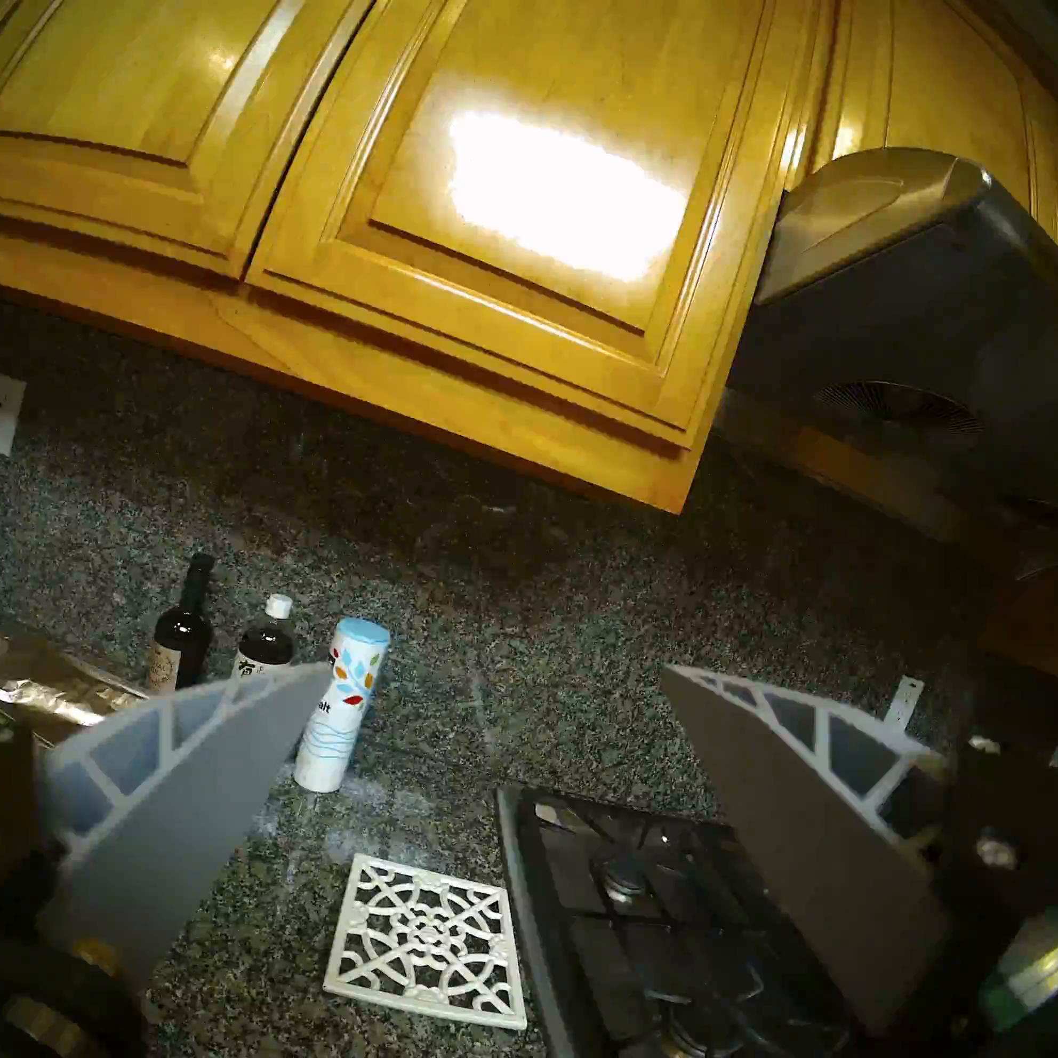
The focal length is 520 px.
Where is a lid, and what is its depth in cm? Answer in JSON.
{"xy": [359, 630], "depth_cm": 62.0}
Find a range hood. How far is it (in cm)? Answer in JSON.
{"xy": [918, 321], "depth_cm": 38.1}
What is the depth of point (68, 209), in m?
0.357
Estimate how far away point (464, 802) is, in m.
0.703
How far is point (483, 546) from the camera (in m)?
0.754
